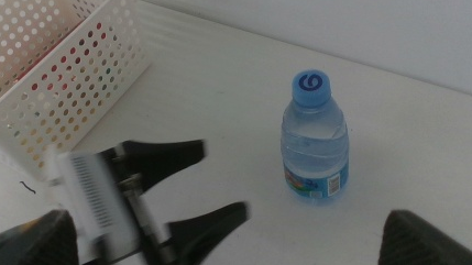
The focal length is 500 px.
> i need the depth for the bottle
Measure in cm. No need to be exact.
About 43 centimetres.
